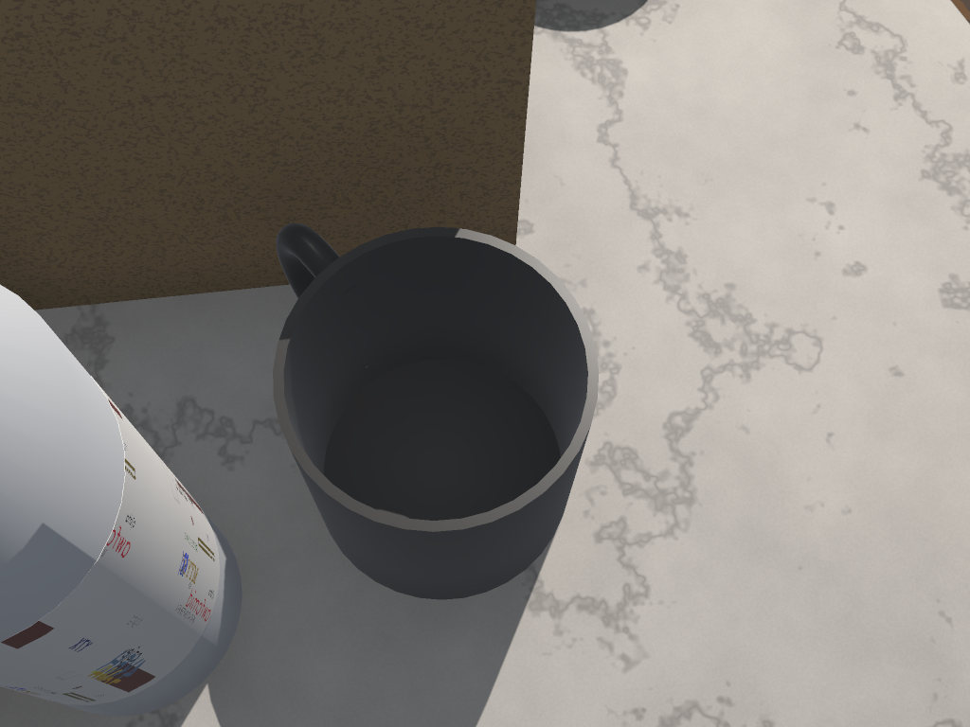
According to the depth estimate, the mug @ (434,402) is 0.430 m from the camera.
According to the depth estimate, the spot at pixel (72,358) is 0.250 m from the camera.
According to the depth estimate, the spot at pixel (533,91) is 0.484 m from the camera.
